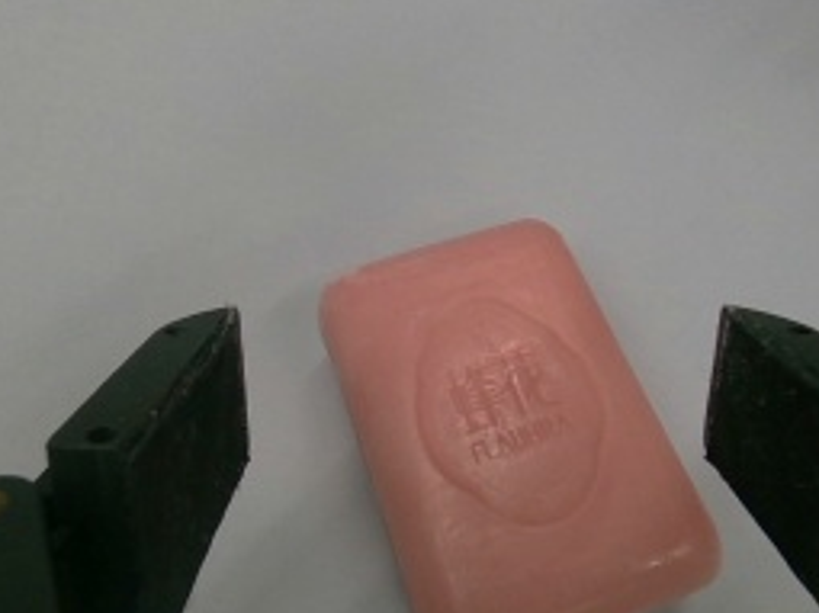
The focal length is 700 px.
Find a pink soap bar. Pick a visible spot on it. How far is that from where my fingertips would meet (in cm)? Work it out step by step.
Where the fingertips would meet: pixel (464, 357), depth ~ 11.4 cm
Pink soap bar: pixel (554, 534), depth ~ 11.4 cm
Forward = object depth - fingertip depth = 11.4 - 11.4 = 0.0 cm
Right of the fingertips ~ 1.5 cm
Down from the fingertips ~ 2.9 cm
Total distance = sqrt(forward**2 + right**2 + down**2) = sqrt(0.0**2 + 1.5**2 + 2.9**2) = 3.3 cm
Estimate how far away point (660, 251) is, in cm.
17.0
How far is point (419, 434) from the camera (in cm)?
12.2
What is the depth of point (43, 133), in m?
0.190
